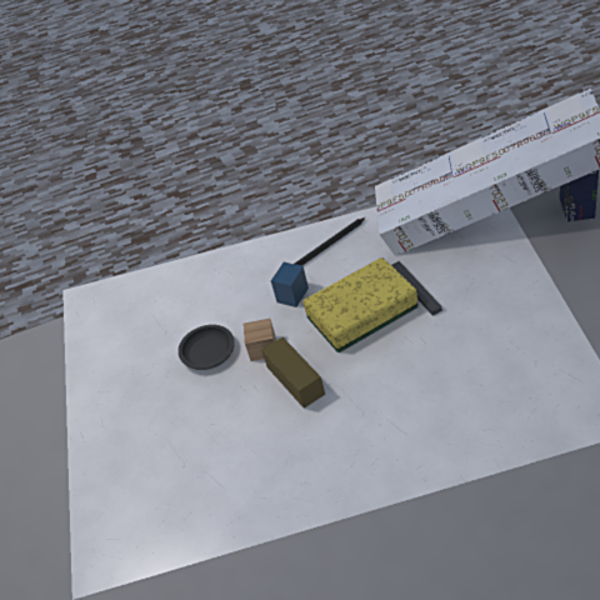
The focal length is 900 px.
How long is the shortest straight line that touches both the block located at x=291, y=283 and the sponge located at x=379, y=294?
19 mm
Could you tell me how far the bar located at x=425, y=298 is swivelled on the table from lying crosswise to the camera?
63°
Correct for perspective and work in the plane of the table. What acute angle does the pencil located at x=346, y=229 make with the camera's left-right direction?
39°
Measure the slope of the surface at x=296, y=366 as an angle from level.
0°
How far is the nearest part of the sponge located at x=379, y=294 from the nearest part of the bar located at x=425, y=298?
5 mm
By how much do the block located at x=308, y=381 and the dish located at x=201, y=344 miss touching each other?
38 mm
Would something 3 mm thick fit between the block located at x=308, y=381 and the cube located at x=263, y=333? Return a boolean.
true
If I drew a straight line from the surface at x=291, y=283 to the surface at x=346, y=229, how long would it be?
119 mm
